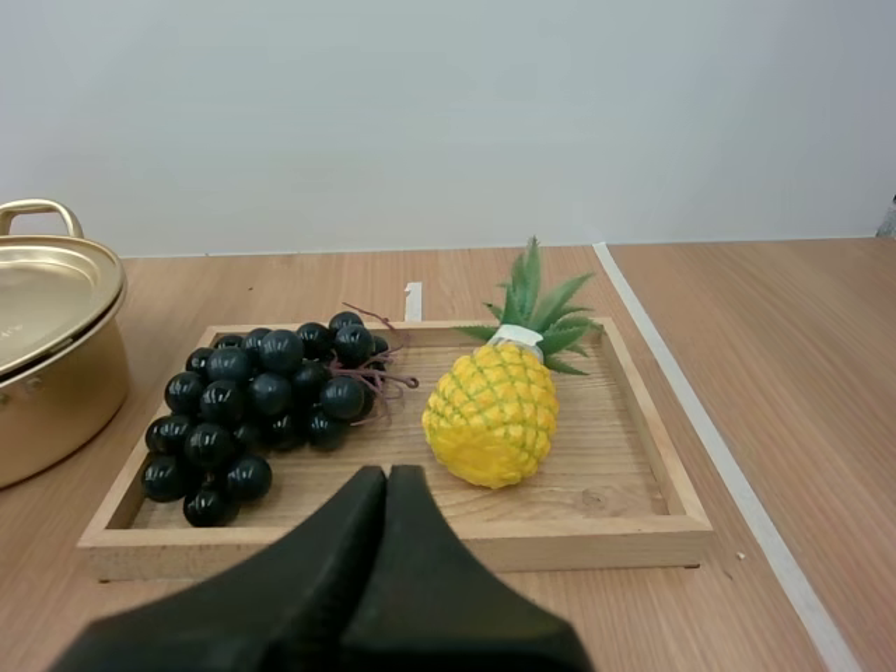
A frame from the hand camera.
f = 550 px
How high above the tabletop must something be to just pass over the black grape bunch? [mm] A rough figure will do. It reaches 64 millimetres.
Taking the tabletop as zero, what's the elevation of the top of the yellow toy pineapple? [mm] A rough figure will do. Its top is 73 millimetres up.
